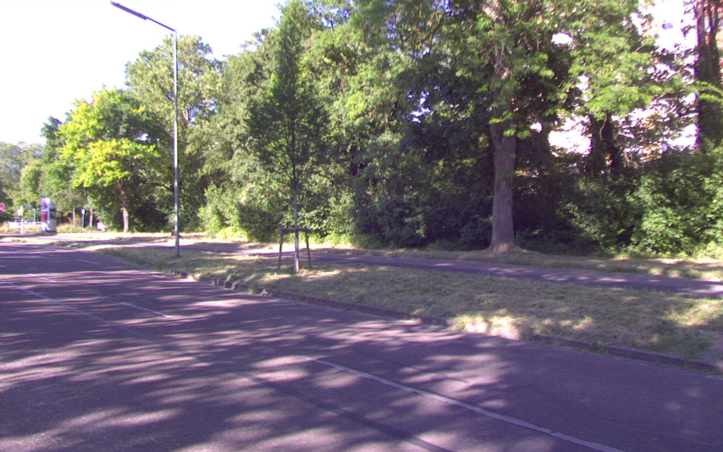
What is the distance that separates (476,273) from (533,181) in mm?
10278

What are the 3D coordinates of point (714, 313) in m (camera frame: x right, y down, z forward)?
(5.29, 1.28, 7.93)

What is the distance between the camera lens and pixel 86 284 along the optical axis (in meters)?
13.2

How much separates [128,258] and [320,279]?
12907 mm

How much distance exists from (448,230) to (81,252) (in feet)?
64.1

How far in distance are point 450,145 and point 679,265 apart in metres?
8.02

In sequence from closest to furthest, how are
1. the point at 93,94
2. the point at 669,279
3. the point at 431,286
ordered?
1. the point at 431,286
2. the point at 669,279
3. the point at 93,94

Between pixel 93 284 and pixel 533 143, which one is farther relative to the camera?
pixel 533 143

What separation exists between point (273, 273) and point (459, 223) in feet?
28.4

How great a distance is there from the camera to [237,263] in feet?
57.0

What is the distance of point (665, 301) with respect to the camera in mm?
8855

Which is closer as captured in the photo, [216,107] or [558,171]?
[558,171]

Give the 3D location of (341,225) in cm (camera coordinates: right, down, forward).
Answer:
(-92, -2, 2408)

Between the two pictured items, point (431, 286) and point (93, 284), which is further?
point (93, 284)

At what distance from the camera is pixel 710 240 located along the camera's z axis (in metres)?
17.2

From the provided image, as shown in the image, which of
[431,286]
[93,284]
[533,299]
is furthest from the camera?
[93,284]

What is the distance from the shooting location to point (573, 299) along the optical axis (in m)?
9.00

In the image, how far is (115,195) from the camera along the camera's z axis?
2037 inches

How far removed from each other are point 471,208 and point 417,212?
2142mm

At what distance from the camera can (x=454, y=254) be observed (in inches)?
698

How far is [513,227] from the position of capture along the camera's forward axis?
55.4 feet

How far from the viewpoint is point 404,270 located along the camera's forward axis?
1373 cm

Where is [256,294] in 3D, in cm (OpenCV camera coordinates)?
(-248, 155, 1217)
